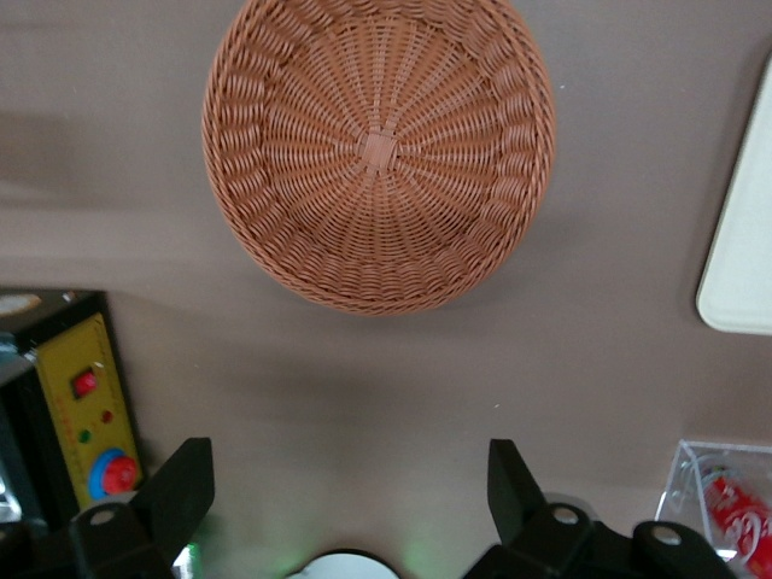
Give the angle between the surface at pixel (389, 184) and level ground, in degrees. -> 2°
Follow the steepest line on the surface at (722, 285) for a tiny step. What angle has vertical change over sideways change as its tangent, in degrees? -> 2°
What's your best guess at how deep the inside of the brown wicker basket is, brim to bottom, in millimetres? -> 50 mm
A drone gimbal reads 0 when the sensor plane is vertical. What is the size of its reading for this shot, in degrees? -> 69°
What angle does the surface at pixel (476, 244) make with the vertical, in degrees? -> 35°
